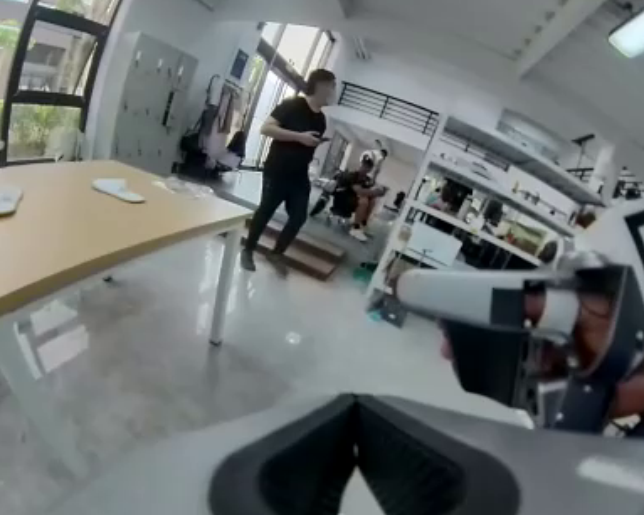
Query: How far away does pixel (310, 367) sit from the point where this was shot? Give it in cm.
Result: 132 centimetres
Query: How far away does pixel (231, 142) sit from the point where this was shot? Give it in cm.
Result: 419 centimetres
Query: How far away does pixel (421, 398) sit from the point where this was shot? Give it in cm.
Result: 131 centimetres
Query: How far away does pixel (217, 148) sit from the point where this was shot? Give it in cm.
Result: 372 centimetres
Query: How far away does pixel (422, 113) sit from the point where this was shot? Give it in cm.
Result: 685 centimetres
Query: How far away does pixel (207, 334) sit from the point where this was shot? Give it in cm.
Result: 130 centimetres
